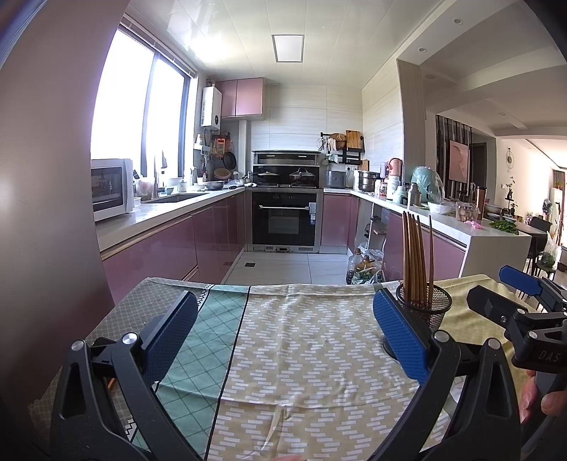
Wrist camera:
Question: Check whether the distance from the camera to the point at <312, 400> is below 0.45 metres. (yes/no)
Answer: yes

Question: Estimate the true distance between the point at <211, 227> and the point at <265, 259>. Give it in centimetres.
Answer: 105.5

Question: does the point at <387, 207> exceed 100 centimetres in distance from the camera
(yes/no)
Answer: yes

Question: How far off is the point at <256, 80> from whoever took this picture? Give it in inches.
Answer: 93.2

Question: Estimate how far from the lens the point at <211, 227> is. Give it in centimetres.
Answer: 149.4

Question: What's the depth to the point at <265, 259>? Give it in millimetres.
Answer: 2441

